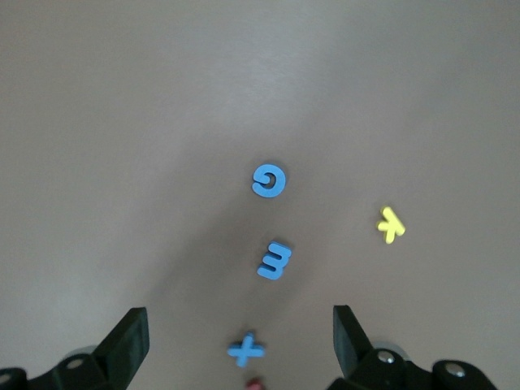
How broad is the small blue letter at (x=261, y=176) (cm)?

Around 3.0 cm, I'd say.

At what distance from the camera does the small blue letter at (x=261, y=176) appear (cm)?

Around 28.7 cm.

